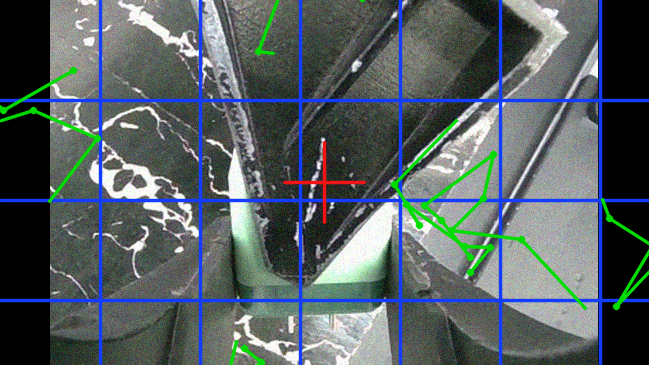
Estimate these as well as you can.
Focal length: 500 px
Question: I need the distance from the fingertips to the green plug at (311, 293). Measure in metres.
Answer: approx 0.026 m

